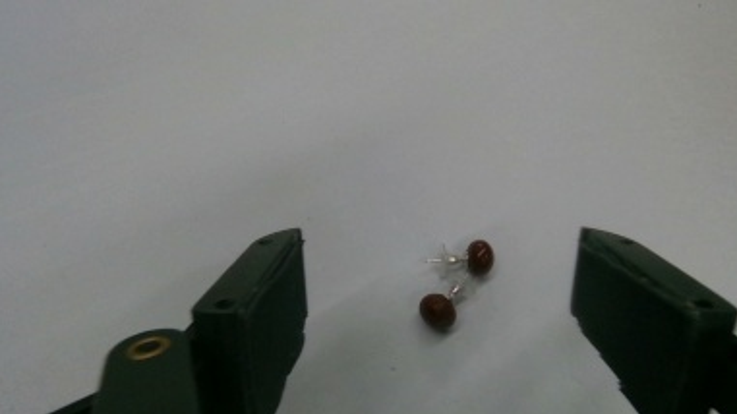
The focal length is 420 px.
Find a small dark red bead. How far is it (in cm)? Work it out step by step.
Position in the image: (438, 314)
Edges: (424, 297), (451, 324)
Apparent size = sqrt((451 - 424)^2 + (324 - 297)^2) = 38 px
Actual size ≈ 1.2 cm
Depth = focal length * actual size / apparent size = 420 * 1.2 / 38 = 13.3 cm
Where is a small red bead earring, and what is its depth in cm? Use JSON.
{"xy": [478, 258], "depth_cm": 13.7}
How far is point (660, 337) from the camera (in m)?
0.07
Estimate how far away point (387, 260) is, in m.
0.14
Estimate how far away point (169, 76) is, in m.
0.18
